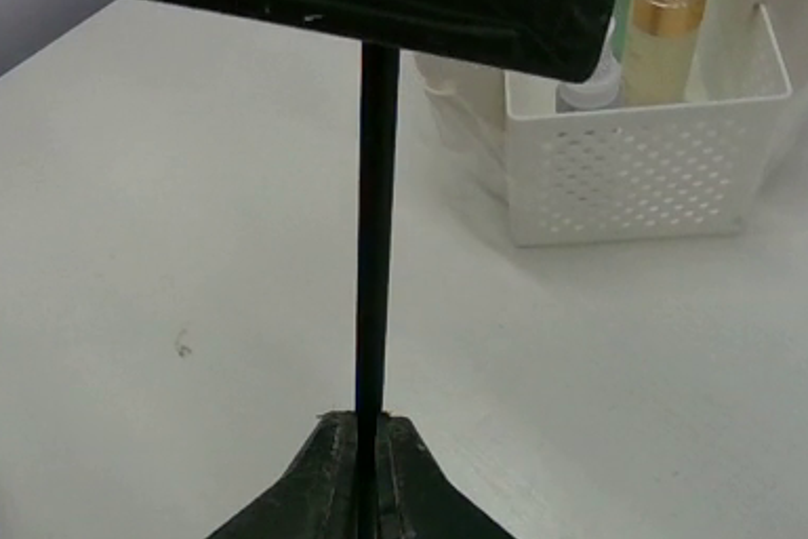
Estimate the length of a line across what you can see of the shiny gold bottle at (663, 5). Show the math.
True span ≈ 3.5 cm
Edges: (632, 0), (704, 13)
Span in pixels = √((704 - 632)² + (13 - 0)²) = 73 px
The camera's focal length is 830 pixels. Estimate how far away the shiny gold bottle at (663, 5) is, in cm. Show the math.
Distance from the camera = focal length · true span / span in pixels = 830 · 3.5 / 73 = 39.8 cm
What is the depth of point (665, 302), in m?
0.417
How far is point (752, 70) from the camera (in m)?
0.385
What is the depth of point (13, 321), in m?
0.478
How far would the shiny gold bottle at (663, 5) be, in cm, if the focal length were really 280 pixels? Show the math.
Distance from the camera = focal length · true span / span in pixels = 280 · 3.5 / 73 = 13.4 cm
